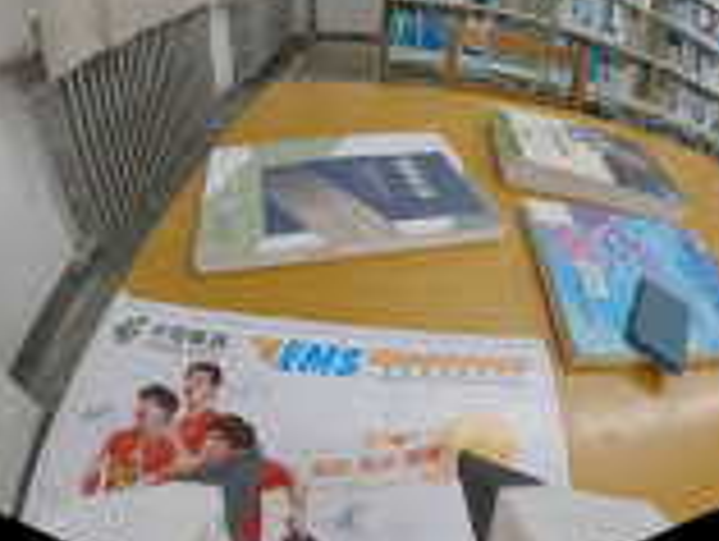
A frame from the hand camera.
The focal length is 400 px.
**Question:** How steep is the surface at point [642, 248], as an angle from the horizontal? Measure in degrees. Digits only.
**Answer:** 1

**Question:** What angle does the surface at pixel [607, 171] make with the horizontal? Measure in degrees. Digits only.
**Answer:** 2

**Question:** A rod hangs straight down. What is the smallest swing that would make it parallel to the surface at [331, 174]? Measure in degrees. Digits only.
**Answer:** 89

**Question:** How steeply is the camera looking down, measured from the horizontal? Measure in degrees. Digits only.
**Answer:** 43

